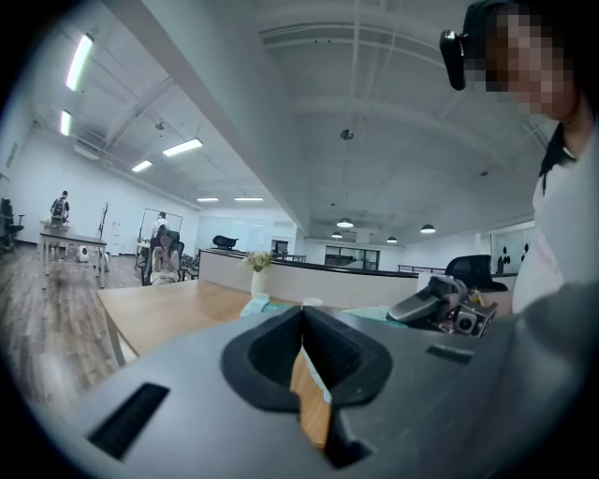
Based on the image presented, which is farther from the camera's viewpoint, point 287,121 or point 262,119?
point 287,121

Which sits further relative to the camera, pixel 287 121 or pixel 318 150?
pixel 318 150

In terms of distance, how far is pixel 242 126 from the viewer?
118.8 centimetres

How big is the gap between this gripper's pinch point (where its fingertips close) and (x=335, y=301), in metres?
0.863

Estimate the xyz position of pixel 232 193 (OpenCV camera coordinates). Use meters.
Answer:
(-2.825, -1.881, 5.421)

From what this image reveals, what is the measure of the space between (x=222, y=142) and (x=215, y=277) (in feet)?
11.237

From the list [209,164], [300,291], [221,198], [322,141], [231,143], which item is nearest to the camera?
[300,291]

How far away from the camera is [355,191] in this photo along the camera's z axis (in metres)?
4.490

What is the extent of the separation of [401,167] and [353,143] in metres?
1.543

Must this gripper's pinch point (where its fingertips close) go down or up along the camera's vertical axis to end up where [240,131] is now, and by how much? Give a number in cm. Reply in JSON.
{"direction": "up", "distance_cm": 114.7}

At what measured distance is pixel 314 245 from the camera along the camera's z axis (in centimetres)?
626.8

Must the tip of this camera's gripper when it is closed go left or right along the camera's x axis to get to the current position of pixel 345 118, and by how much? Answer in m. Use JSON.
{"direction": "right", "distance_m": 0.844}

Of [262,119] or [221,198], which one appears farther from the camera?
[221,198]

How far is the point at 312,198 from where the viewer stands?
541.4cm

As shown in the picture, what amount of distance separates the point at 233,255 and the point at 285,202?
7.383ft

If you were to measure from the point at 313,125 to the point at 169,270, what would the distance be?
3479 millimetres

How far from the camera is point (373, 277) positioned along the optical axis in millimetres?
840

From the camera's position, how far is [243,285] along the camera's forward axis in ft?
3.175

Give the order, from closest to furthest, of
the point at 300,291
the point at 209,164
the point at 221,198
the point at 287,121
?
1. the point at 300,291
2. the point at 287,121
3. the point at 209,164
4. the point at 221,198

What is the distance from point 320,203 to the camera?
5669 mm

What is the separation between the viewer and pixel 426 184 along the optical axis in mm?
3281

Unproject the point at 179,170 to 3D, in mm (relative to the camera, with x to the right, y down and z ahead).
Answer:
(-4237, -2367, 3760)

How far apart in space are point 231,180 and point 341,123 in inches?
155.77

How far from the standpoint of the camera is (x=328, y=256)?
20.130 ft

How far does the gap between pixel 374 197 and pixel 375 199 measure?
0.447ft

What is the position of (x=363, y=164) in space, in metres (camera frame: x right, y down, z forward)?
(1.645, -1.924, 3.240)

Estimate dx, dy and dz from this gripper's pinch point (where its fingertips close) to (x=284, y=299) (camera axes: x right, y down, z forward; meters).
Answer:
(-0.118, 0.367, 0.797)
